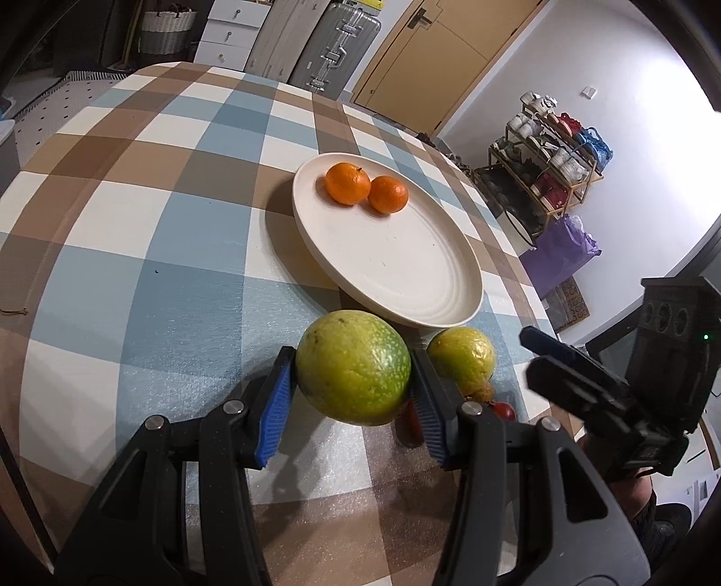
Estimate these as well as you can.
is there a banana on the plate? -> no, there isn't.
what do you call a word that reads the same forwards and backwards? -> it's called a palindrome.
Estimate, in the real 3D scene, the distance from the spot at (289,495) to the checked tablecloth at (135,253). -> roughly 6.9 inches
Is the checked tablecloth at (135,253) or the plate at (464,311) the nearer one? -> the checked tablecloth
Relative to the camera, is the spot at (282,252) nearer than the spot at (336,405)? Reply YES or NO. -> NO
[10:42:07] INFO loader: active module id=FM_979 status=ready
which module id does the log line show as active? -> the active module id is FM_979.
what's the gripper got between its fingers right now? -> it's holding a round green fruit with some yellowish patches.
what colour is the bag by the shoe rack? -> the bag is purple.
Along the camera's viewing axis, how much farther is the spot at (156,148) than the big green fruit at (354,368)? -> roughly 3.8 inches
